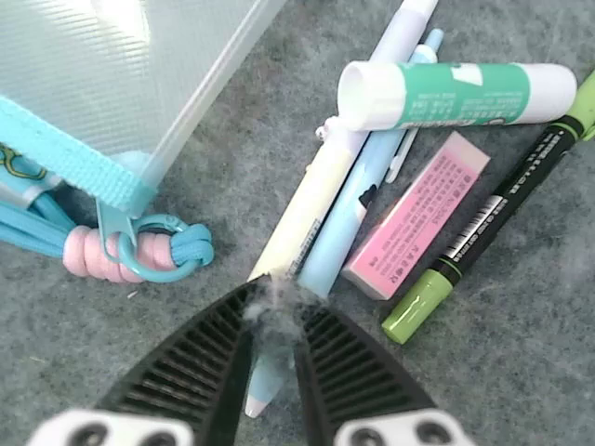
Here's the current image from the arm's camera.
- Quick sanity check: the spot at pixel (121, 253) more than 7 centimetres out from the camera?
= Yes.
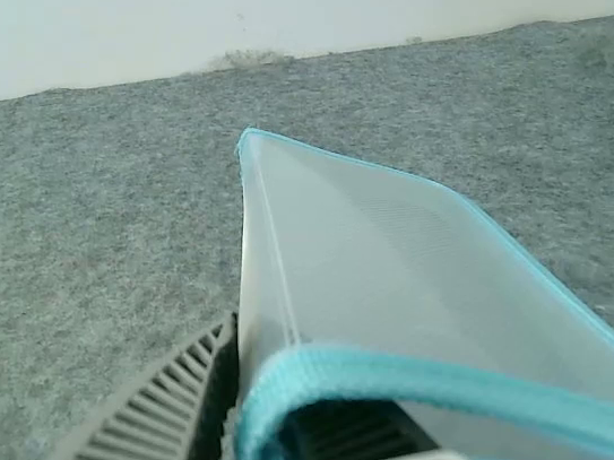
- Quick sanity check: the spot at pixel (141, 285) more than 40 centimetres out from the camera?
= No.
